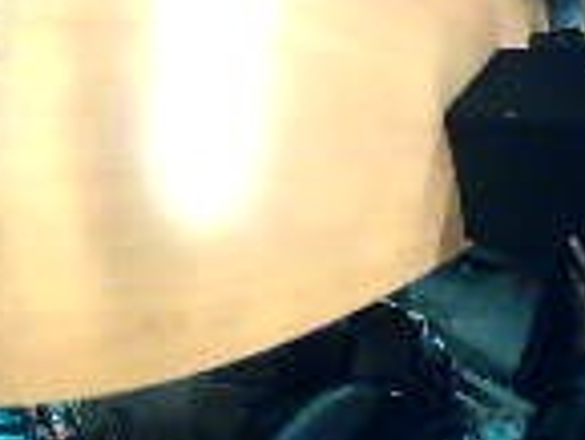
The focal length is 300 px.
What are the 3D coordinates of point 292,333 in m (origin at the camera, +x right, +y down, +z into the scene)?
(0.001, 0.136, 0.359)

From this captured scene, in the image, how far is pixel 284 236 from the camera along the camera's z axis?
309 millimetres

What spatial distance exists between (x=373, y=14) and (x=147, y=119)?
0.272m

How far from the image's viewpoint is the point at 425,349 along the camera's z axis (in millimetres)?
1326

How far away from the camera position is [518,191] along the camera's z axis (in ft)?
1.213

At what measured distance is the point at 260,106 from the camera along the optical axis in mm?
252

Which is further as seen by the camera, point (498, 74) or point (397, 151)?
point (498, 74)

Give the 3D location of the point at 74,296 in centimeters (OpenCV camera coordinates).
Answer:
(-17.7, 7.0, 21.1)

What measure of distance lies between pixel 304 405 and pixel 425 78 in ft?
3.112

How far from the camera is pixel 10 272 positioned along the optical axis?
0.578 feet

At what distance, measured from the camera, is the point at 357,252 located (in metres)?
0.378

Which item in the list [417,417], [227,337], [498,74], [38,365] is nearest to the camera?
[38,365]

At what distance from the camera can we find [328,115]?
0.295 m

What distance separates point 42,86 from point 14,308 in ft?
0.591

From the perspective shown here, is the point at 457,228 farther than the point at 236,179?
Yes

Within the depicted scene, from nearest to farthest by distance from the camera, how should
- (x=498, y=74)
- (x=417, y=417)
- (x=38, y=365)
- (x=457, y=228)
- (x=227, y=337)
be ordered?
(x=38, y=365) → (x=227, y=337) → (x=498, y=74) → (x=457, y=228) → (x=417, y=417)

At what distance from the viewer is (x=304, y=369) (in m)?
1.472

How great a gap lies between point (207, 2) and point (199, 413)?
1605 millimetres

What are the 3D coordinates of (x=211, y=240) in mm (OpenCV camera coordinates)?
(-72, 19, 265)

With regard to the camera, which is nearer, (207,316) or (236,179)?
(236,179)

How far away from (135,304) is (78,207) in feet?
0.324

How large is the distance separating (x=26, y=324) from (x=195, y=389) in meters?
1.261

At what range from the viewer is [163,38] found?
189 mm
